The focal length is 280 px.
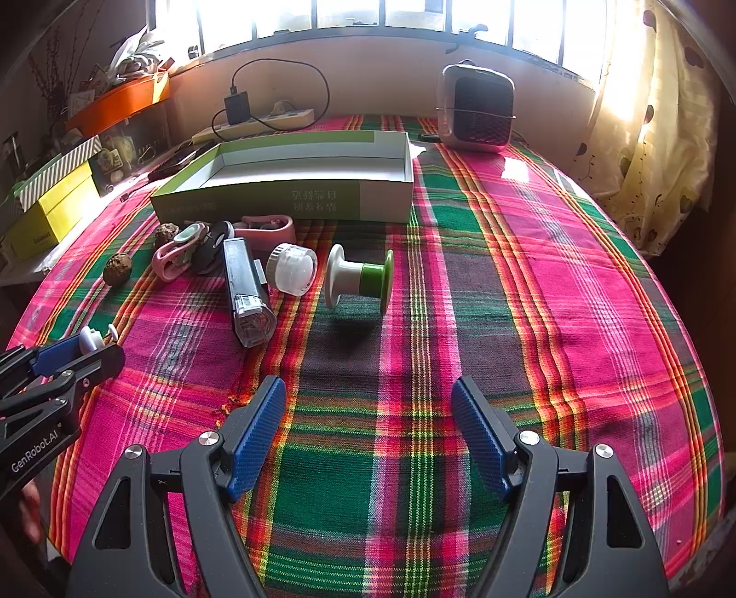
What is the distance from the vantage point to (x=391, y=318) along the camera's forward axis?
0.492 ft

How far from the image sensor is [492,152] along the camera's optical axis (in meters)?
0.357

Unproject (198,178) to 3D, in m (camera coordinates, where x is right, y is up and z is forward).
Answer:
(-0.198, 0.154, 0.265)

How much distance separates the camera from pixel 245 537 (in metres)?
0.077

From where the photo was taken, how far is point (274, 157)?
0.998 feet

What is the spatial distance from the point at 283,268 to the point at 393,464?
0.109 meters

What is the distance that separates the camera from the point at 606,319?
5.76 inches

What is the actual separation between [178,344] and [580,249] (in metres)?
0.318

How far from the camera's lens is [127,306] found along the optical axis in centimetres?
15.6

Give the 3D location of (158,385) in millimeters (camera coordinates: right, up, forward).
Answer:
(-113, -42, 119)

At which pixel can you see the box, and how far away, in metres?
(285,203), 0.200 metres

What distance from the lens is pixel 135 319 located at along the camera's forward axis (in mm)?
148

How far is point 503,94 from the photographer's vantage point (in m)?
0.274

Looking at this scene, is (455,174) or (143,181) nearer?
(455,174)

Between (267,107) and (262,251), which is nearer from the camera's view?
(262,251)

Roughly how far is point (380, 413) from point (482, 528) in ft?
0.224

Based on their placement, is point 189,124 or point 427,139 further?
point 189,124

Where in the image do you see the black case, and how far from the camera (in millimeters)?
(246,295), 125 millimeters

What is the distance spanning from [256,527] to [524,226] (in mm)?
276
